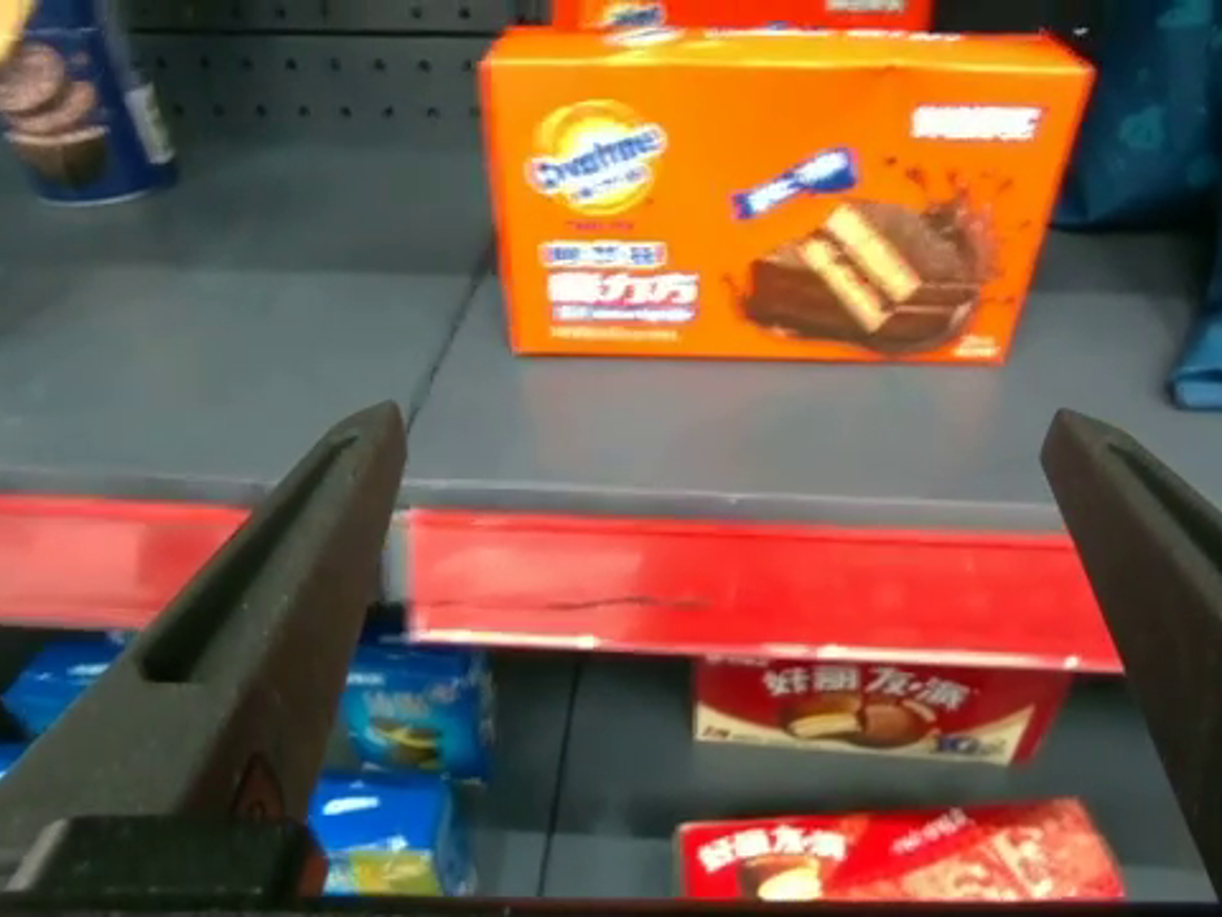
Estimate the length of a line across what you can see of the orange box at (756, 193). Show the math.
Physical size ≈ 18.7 cm
Edges: (492, 188), (1052, 200)
Size in the image = √((1052 − 492)² + (200 − 188)²) = 560 px
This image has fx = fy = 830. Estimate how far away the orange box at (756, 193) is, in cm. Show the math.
Distance from the camera = focal length × physical size / size in the image = 830 × 18.7 / 560 = 27.7 cm
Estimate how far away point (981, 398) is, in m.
0.297
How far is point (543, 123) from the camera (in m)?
0.254
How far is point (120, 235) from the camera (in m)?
0.382
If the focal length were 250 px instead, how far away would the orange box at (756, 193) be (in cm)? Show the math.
Distance from the camera = focal length × physical size / size in the image = 250 × 18.7 / 560 = 8.3 cm
